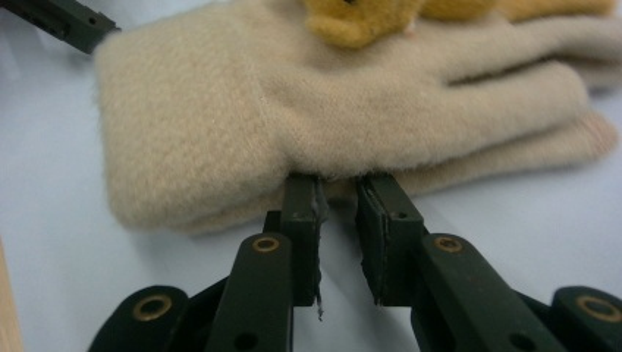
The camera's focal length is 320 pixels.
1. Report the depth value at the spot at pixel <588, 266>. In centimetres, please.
11.3 centimetres, roughly.
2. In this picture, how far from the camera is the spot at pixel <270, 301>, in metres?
It's about 0.055 metres away.
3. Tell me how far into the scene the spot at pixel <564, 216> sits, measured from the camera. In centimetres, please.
It's 12.2 centimetres away.
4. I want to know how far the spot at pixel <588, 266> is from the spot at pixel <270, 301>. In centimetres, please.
I'd say 12.2 centimetres.
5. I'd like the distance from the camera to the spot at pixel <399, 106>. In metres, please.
That's 0.092 metres.
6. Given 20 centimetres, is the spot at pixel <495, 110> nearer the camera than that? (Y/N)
Y.
